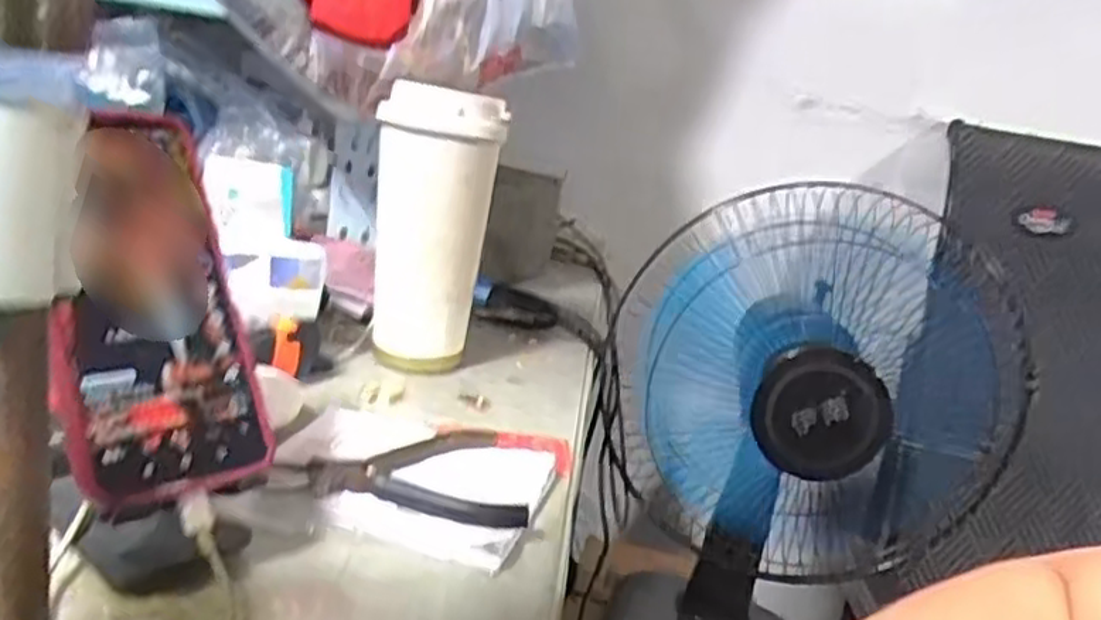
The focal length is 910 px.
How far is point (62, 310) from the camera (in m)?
0.38
